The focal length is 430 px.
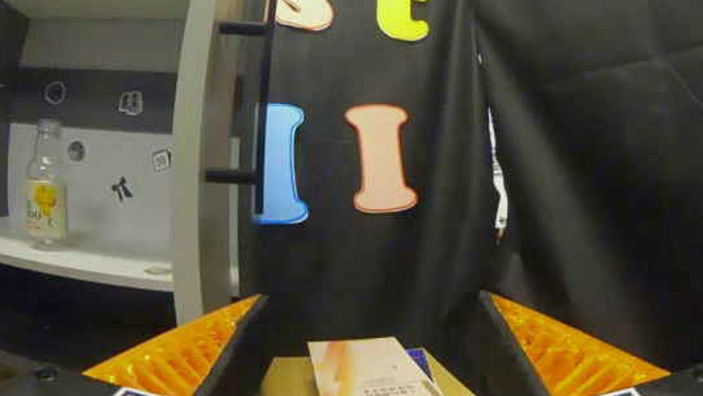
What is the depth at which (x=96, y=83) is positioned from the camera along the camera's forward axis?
0.650 metres

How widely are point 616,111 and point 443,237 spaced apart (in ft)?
1.876

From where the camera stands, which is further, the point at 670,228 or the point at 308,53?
the point at 308,53

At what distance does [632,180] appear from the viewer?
26.53 inches

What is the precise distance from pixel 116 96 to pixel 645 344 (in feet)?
3.803

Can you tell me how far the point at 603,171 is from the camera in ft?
2.441

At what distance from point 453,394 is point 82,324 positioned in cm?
74.1

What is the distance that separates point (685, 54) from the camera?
519 millimetres

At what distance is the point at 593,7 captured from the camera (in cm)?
70.0

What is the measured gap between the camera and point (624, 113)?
0.665m

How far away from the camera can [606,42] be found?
2.239ft

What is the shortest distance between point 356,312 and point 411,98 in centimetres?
65.8

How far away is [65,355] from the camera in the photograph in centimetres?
49.9

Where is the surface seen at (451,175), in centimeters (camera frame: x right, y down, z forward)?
(26.6, -6.3, 108.9)

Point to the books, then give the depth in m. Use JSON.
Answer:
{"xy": [375, 383], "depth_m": 0.641}

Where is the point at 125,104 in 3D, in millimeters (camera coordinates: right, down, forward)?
(-418, -174, 667)

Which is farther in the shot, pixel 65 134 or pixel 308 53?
pixel 308 53

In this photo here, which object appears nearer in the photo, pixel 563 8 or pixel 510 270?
pixel 563 8
